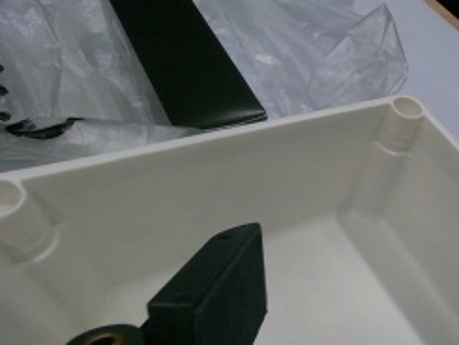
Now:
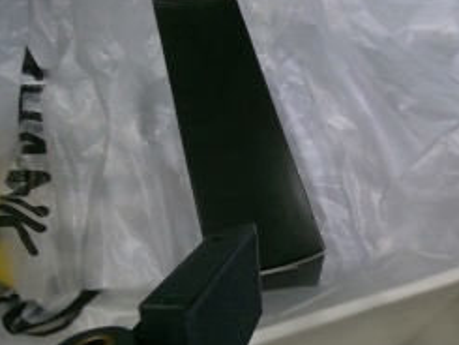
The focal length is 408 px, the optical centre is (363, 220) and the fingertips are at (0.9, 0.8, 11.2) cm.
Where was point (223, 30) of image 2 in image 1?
out of view
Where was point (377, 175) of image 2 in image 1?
[302, 92]
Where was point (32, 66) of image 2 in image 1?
out of view
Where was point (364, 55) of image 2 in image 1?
[280, 6]
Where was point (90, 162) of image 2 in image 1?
[47, 72]
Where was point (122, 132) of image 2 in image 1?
[71, 58]
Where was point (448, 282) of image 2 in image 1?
[361, 107]
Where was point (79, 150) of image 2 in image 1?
[36, 61]
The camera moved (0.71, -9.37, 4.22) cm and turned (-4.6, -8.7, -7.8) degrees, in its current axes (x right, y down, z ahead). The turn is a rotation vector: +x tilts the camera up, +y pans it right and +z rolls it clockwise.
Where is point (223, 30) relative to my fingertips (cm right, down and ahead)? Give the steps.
Match in image 1: out of view, so can't triangulate
Depth by eye ≈ 22.9 cm
Right of the camera = (x − centre x) × depth / focal length = (223 − 363) × 22.9 / 408 = -7.9 cm
Down from the camera = (y − centre y) × depth / focal length = (30 − 220) × 22.9 / 408 = -10.7 cm
From the fingertips = (right, down, depth) − fingertips = (-7.9, -10.7, 22.9) − (0.9, 0.8, 11.2) = (-8.8, -11.5, 11.7) cm
Would the fingertips close on that exact spot? no
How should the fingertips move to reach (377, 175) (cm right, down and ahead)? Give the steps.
Match in image 1: (302, 92)
Lens distortion: small
Corrected for the turn = (302, 92) rotated by (4.6, 8.7, 7.8) degrees = (384, 53)
Parallax in y = 53 − 175 = -122 px
Pixels from centre = 53 − 220 = -167 px
Depth = (focal length × move down − pixels from centre × move ahead) / parallax = (408 × (-9.37) − (-167) × 4.22) / (-122) = (-3822.96 − (-704.74)) / (-122) = -3118.22 / (-122) = 25.6 cm
Right of the camera = (x − centre x) × depth / focal length = (377 − 363) × 25.6 / 408 = 0.9 cm
Down from the camera = (y − centre y) × depth / focal length = (175 − 220) × 25.6 / 408 = -2.8 cm
From the fingertips = (right, down, depth) − fingertips = (0.9, -2.8, 25.6) − (0.9, 0.8, 11.2) = (0.0, -3.6, 14.4) cm
Would the fingertips close on that exact spot? no
